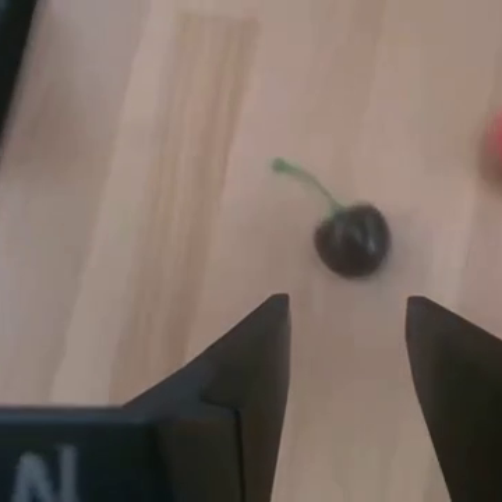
how far up or down should you move the gripper, in its own frame, to line up on the dark cherry located at (352, 237)?
0.3in up.

Along the approach direction, how far must the gripper still advance to reach the dark cherry located at (352, 237)?
Roughly 1.7in.

